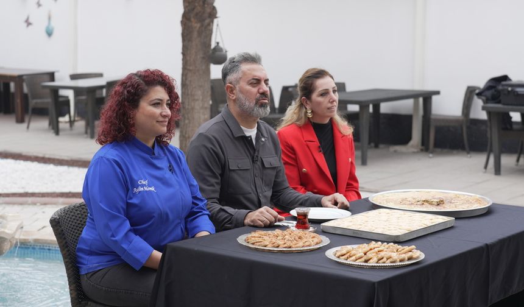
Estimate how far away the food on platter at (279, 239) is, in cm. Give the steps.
Endpoints: (245, 239), (322, 239)
True size ≈ 29.1 cm
Size in pixels = 322 - 245 = 77 px
Focal length ≈ 810 px
Depth = focal length * true size / size in pixels = 810 * 29.1 / 77 = 306.1 cm
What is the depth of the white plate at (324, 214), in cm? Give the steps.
Endpoints: (290, 214), (351, 214)
True size ≈ 27.6 cm
Size in pixels = 351 - 290 = 61 px
Depth = focal length * true size / size in pixels = 810 * 27.6 / 61 = 366.5 cm
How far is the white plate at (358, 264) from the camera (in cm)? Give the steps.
Endpoints: (325, 251), (420, 260)
True size ≈ 32.5 cm
Size in pixels = sqrt((420 - 325)^2 + (260 - 251)^2) = 95 px
Depth = focal length * true size / size in pixels = 810 * 32.5 / 95 = 277.1 cm
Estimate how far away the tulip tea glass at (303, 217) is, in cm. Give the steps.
Endpoints: (302, 207), (302, 230)
True size ≈ 9.2 cm
Size in pixels = 230 - 207 = 23 px
Depth = focal length * true size / size in pixels = 810 * 9.2 / 23 = 324.0 cm
